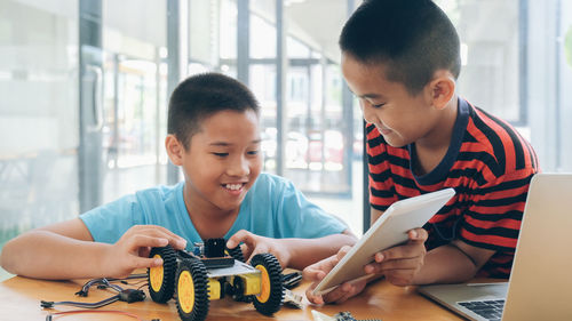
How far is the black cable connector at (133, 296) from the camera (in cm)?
87.3
